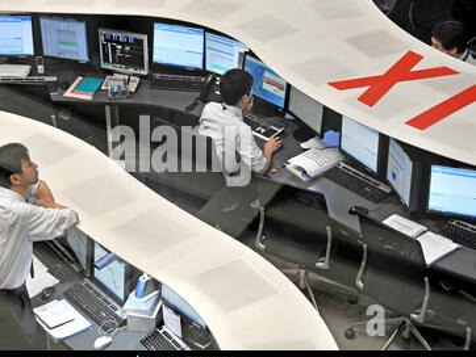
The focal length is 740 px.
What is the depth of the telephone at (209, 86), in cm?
566.4
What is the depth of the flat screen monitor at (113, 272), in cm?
396.5
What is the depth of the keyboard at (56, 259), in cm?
431.6
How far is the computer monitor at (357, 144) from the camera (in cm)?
475.8
